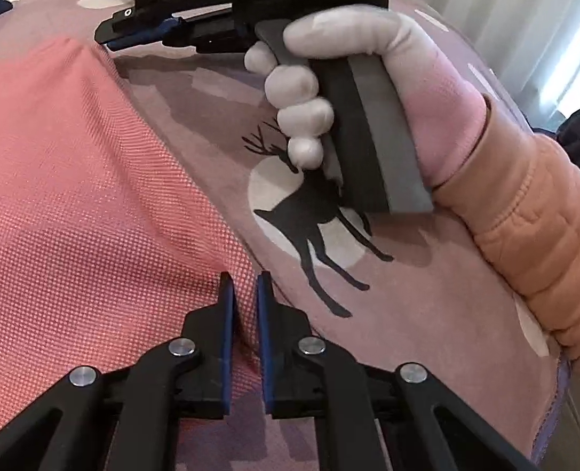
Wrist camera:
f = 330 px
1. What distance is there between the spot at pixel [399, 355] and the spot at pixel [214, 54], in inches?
Somewhere around 8.6 inches.
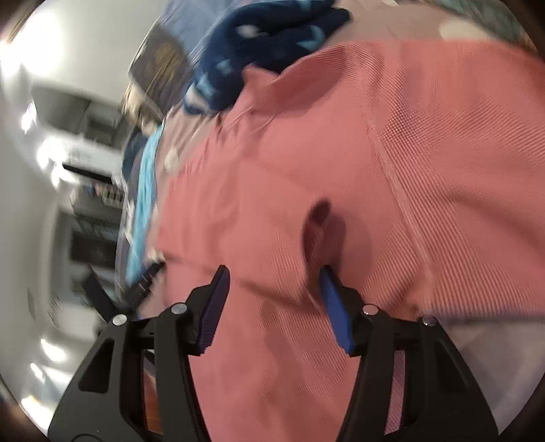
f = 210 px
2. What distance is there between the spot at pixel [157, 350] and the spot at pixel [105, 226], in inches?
Somewhere around 206.1 inches.
